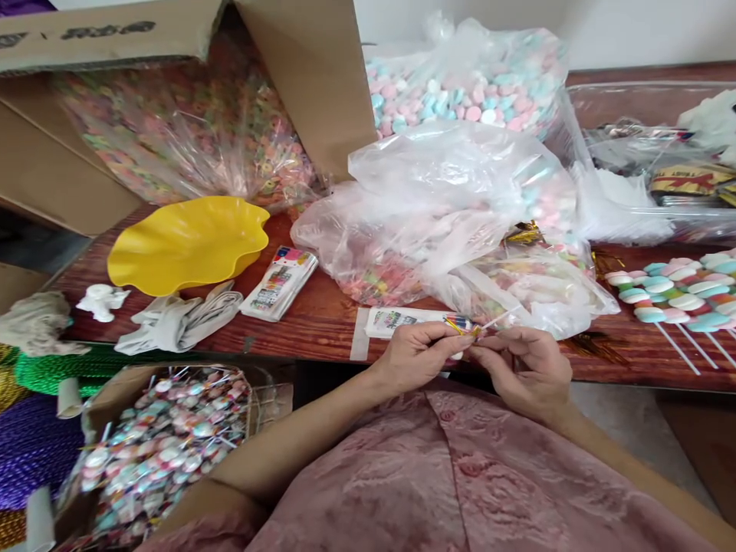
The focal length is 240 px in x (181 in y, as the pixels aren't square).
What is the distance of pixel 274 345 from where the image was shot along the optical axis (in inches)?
14.86

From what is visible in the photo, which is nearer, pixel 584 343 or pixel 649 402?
pixel 584 343

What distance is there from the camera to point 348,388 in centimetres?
24.9

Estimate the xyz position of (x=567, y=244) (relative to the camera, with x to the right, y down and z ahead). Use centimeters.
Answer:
(31.4, -6.6, 35.8)

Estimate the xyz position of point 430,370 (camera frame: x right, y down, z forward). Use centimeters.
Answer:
(6.1, 12.0, 22.7)

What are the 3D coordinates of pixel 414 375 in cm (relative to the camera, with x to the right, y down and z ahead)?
(4.5, 12.6, 22.5)

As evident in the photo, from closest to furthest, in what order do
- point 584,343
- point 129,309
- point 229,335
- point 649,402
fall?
point 584,343 < point 229,335 < point 129,309 < point 649,402

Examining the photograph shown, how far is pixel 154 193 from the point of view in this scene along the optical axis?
1.713 feet

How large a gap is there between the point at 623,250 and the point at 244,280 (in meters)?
0.67

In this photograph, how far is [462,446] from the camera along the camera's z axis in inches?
7.29

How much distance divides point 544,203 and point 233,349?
0.58 metres

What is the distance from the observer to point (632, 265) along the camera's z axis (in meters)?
0.37

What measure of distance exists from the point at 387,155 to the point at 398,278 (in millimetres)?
228

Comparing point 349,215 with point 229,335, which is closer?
point 349,215

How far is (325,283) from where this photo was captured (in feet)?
1.38

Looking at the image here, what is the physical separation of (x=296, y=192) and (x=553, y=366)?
51.4 centimetres

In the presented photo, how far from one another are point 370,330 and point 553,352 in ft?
0.75

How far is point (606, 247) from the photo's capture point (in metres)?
0.39

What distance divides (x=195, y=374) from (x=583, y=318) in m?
0.94

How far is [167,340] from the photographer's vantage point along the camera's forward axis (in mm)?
371

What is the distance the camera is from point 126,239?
1.509ft

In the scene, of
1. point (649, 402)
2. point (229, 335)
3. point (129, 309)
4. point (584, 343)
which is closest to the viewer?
point (584, 343)

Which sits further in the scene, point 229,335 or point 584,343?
point 229,335
